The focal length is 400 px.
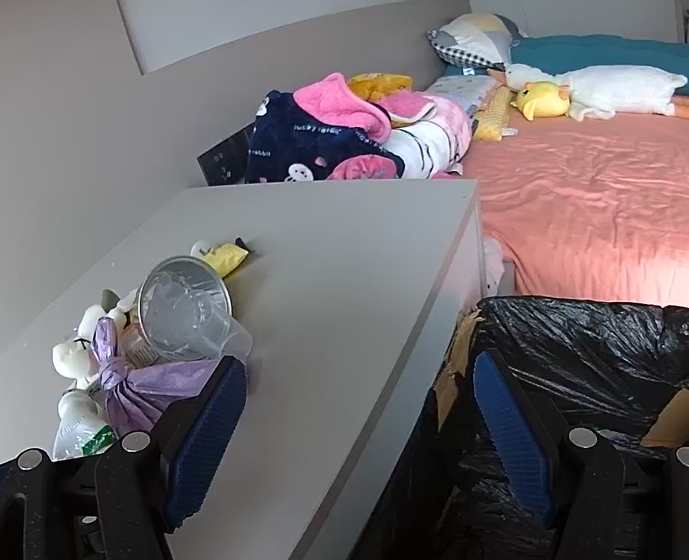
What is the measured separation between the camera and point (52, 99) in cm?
40.5

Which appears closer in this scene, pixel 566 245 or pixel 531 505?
pixel 531 505

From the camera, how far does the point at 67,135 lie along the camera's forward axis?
1.448 ft

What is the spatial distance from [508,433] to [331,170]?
0.59m

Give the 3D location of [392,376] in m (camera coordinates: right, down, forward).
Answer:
(0.030, 0.061, 0.246)

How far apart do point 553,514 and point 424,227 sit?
0.32 metres

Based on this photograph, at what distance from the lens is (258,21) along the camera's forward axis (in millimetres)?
719

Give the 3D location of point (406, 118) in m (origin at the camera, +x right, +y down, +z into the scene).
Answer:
(0.138, -0.360, 0.828)

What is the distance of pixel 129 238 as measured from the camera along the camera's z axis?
0.55 metres

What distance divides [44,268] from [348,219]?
1.426 ft

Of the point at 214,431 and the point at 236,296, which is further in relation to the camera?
the point at 236,296

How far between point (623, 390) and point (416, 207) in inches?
12.21

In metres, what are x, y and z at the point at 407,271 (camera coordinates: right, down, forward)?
(0.050, -0.007, 0.316)

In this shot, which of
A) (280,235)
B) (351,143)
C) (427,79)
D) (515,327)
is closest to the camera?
(515,327)

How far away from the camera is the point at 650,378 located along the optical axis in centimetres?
31.3

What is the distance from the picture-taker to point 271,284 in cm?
35.1

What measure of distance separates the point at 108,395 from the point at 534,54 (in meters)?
1.92

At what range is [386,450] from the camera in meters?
0.25

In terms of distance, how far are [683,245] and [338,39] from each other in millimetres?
1018

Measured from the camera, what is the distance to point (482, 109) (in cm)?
122.5

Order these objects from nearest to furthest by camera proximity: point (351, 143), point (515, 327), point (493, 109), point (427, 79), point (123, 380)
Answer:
point (123, 380), point (515, 327), point (351, 143), point (493, 109), point (427, 79)

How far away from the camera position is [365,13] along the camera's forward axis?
1070 mm
